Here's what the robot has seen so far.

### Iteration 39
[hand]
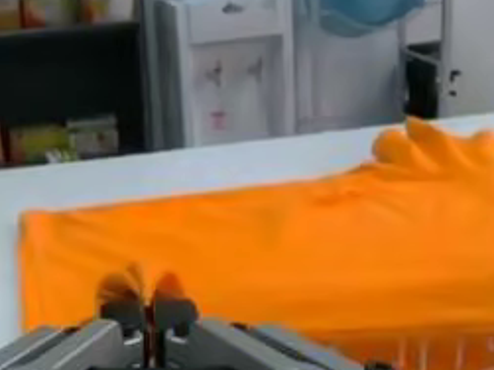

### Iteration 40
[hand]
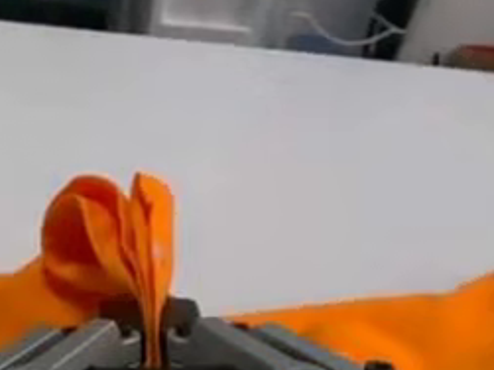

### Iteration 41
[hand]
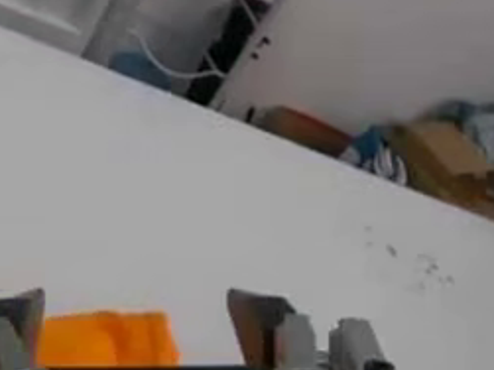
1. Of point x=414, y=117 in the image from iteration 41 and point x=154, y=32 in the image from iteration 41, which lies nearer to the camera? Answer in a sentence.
Pretty sure it's point x=154, y=32 in the image from iteration 41.

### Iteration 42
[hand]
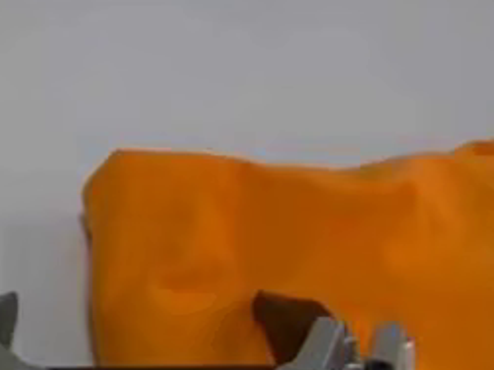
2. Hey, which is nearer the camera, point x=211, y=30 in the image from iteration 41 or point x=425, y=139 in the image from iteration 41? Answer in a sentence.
Point x=211, y=30 in the image from iteration 41 is closer.
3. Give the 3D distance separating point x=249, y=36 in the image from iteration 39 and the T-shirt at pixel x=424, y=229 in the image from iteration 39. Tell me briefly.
Around 120.0 cm.
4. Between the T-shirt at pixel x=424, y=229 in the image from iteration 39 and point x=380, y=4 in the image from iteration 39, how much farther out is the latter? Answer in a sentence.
I'd say 116.0 cm.
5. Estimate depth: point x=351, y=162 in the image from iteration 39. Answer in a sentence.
The camera is 64.9 cm from point x=351, y=162 in the image from iteration 39.
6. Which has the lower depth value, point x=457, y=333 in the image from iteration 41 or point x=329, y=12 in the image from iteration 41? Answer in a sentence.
Pretty sure it's point x=457, y=333 in the image from iteration 41.
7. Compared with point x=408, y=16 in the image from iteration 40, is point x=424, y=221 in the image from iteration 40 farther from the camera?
No.
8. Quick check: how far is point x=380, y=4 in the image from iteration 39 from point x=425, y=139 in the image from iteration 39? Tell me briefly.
Looks like 109.8 cm.
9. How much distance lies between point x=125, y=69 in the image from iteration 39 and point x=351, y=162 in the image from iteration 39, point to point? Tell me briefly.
roughly 138.0 cm
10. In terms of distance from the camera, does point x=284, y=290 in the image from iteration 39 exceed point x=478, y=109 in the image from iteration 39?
No.
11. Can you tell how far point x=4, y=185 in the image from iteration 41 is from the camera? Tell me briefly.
Around 39.0 cm.
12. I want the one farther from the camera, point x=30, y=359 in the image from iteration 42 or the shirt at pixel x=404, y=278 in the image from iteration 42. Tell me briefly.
The shirt at pixel x=404, y=278 in the image from iteration 42.
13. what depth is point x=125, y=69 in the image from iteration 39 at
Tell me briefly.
About 190.9 cm from the camera.
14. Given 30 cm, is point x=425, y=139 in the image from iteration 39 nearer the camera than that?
No.
